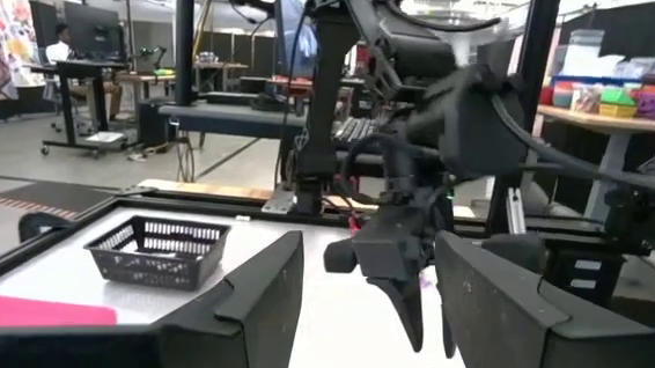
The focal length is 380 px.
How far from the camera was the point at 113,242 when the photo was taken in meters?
0.518

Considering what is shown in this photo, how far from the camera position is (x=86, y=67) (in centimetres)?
369.9

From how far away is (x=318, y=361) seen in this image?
382mm

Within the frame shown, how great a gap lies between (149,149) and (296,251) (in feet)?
15.071

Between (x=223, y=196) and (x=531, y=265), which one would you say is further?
(x=223, y=196)

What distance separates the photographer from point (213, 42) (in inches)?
210.90

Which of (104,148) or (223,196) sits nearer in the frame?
(223,196)

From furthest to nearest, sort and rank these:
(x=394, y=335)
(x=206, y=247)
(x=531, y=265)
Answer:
(x=206, y=247)
(x=394, y=335)
(x=531, y=265)

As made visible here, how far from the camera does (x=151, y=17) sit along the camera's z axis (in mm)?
4981

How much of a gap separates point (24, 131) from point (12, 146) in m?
0.739

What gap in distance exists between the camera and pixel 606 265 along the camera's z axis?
0.665m

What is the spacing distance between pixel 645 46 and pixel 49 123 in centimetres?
651.6

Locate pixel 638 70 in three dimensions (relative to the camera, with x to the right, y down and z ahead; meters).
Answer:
(1.748, -0.642, 2.038)

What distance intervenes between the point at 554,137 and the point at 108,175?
3925 millimetres

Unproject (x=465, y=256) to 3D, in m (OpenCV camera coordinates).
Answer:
(0.032, 0.017, 0.087)

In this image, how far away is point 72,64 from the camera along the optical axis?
3.619 m

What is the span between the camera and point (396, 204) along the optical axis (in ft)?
1.027

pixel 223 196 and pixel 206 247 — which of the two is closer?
pixel 206 247

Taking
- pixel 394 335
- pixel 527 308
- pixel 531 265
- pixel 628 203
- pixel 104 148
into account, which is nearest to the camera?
pixel 527 308

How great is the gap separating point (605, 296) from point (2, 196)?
3616 mm

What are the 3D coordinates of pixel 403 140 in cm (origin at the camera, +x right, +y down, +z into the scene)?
(6.1, -3.5, 30.1)

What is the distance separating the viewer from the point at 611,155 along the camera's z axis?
198.1 cm

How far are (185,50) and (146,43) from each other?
467.4 centimetres
